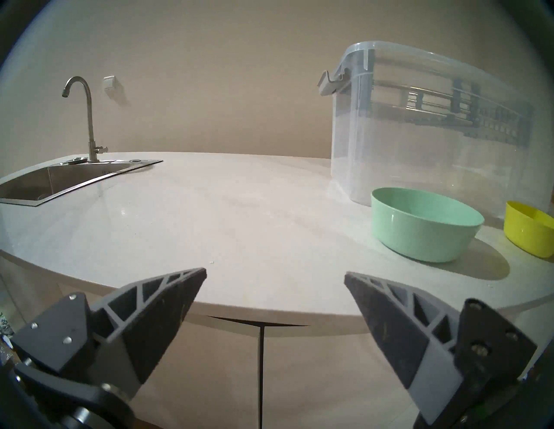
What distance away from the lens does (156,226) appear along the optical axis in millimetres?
235

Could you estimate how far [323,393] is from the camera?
0.13 metres

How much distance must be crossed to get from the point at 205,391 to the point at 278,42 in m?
1.28

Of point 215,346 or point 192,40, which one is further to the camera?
point 192,40

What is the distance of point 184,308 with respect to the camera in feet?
0.29

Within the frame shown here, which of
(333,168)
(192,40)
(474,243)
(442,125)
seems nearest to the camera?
(474,243)

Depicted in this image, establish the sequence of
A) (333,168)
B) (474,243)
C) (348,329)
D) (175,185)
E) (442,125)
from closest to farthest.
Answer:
(348,329), (474,243), (442,125), (175,185), (333,168)

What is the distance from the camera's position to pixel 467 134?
0.27m

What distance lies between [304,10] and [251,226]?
1.22 meters

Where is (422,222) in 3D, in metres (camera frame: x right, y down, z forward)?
(0.123, 0.008, 0.166)

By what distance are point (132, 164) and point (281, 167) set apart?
1.514 feet

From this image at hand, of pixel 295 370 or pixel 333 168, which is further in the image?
pixel 333 168

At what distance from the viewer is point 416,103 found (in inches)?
10.40

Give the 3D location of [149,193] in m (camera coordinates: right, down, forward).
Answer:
(-0.218, -0.035, 0.349)

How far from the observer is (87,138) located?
1.14 m

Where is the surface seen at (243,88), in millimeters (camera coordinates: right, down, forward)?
(-166, -645, 1042)

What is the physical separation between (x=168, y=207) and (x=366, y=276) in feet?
0.90

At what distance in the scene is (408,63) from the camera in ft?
0.78

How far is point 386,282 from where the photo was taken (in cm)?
9.1

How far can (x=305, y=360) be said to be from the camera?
5.19 inches

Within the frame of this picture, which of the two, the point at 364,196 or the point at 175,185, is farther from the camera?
the point at 175,185

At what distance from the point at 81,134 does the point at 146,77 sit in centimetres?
60.8

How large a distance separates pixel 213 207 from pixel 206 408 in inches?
9.06
